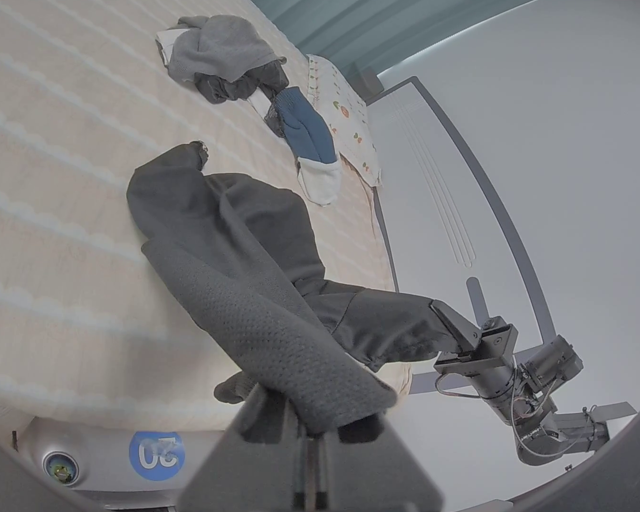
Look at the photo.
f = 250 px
The real-world distance between point 466,117 and point 351,254 is approximately 853 mm.
Between point 351,254 and point 468,327, the one that comes first in depth is point 468,327.
The direct distance between point 371,150 and point 443,264 works out to 525 mm.
Comparing how far point 497,302 and point 466,117 are from the camera, the farther is point 466,117.
The front-to-back separation from point 443,264 back to point 371,150 is 167 mm.
The camera depth at point 449,173 is 856 mm.
